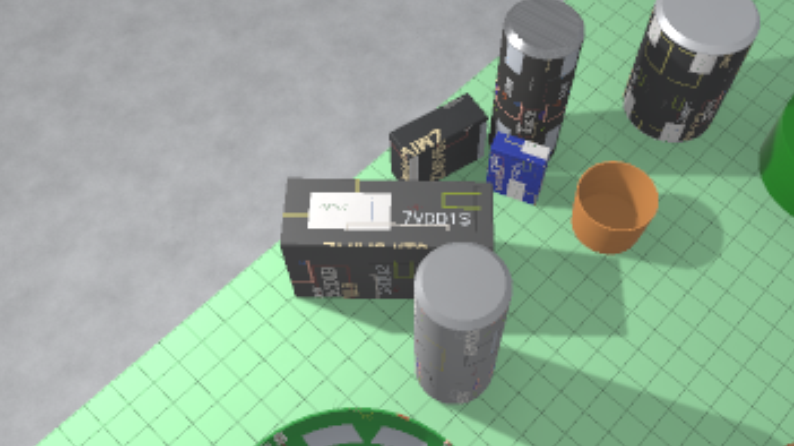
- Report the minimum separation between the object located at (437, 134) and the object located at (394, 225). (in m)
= 0.035
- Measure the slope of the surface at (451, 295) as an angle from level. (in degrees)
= 0
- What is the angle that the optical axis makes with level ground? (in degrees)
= 60
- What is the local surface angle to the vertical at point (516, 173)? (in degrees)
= 0
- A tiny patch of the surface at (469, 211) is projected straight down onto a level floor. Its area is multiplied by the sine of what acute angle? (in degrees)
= 90
